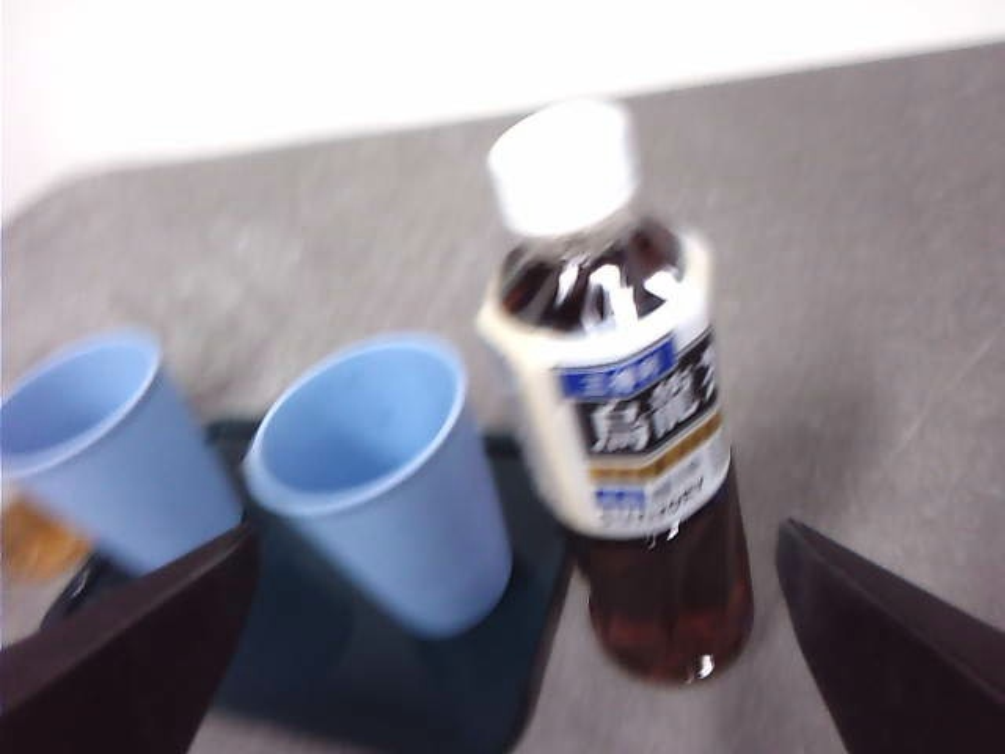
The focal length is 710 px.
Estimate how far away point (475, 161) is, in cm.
64.5
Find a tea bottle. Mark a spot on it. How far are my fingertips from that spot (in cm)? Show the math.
Where the fingertips would meet: pixel (520, 544), depth ~ 12.3 cm
Tea bottle: pixel (628, 409), depth ~ 17.4 cm
Ahead = object depth - fingertip depth = 17.4 - 12.3 = 5.1 cm
Right of the fingertips ~ 2.7 cm
Down from the fingertips ~ -2.1 cm
Distance = sqrt(ahead**2 + right**2 + down**2) = sqrt(5.1**2 + 2.7**2 + (-2.1)**2) = 6.1 cm
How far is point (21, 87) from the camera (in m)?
0.842
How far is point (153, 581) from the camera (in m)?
0.099
